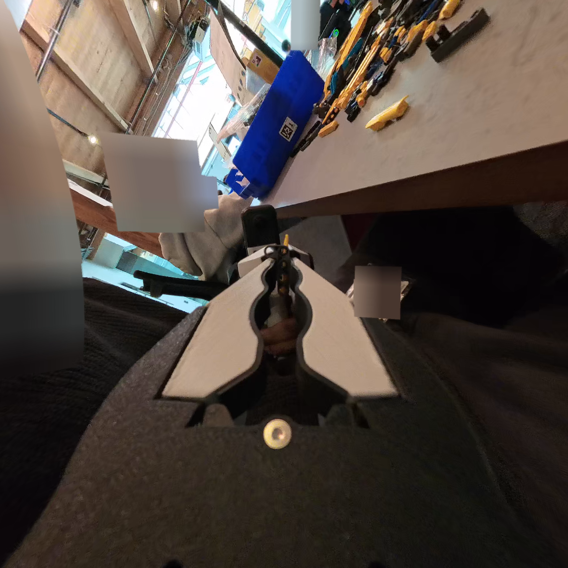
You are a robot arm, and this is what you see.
The spot at pixel (x=344, y=58) lies at roughly 40.7 cm from the camera.
In this image, the spot at pixel (x=563, y=131) is behind the spot at pixel (x=77, y=507) by roughly 3.1 cm.
The z-distance from the camera to the spot at pixel (x=252, y=555) is 3.8 cm.
Seen from the camera, of the spot at pixel (x=472, y=350) and the spot at pixel (x=327, y=357) the further one is the spot at pixel (x=472, y=350).
The distance of the spot at pixel (x=252, y=555) from the spot at pixel (x=472, y=350) is about 20.2 cm.
The camera is separated from the spot at pixel (x=39, y=19) by 248.0 cm.
The distance separating the spot at pixel (x=39, y=19) and the spot at pixel (x=327, y=357) is roughly 447.4 cm.
As the crow flies, the spot at pixel (x=344, y=58) to the spot at pixel (x=77, y=507) is 57.8 cm.
